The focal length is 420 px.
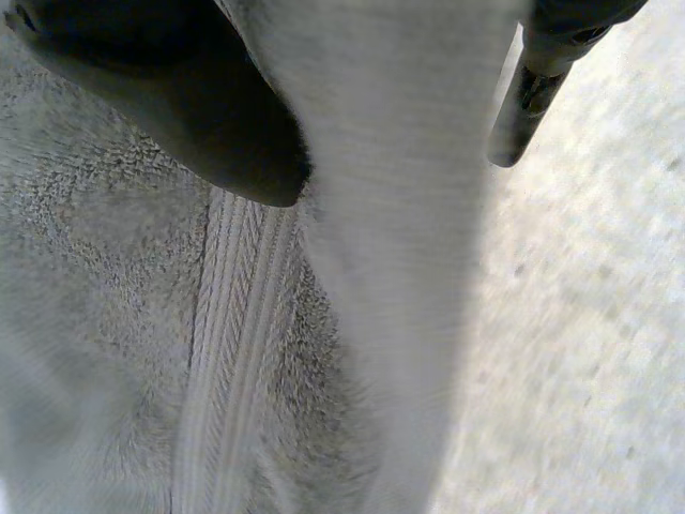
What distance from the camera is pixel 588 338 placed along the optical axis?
0.54 meters

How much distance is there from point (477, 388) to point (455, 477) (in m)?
0.11

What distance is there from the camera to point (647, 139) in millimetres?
598

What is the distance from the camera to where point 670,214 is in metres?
0.56

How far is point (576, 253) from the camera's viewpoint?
57.0cm

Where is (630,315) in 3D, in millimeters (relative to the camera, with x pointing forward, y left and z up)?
(537, -376, -79)

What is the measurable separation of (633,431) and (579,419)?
0.06m

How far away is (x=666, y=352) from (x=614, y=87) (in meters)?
0.39

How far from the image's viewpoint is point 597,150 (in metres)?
0.61

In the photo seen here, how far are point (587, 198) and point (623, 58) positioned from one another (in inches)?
9.72

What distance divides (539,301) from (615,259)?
11.7cm

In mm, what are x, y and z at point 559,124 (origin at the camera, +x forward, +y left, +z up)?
(627, -330, 193)

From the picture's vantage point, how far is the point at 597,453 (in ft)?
1.64

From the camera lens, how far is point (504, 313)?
562 mm

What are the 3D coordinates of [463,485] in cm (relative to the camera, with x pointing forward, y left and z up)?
(51.1, -15.3, -28.3)

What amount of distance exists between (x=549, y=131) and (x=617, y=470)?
459 mm

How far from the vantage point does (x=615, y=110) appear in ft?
2.03

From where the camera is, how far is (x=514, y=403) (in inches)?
20.81
